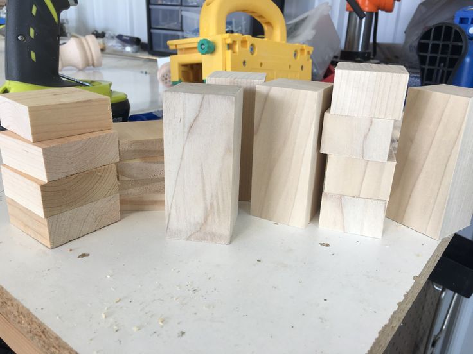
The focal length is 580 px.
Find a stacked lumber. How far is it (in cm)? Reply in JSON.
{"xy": [361, 147], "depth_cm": 55.7}
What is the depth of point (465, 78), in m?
0.777
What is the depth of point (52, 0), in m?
0.683
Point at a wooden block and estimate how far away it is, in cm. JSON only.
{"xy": [202, 161], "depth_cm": 54.8}
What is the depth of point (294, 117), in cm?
56.5
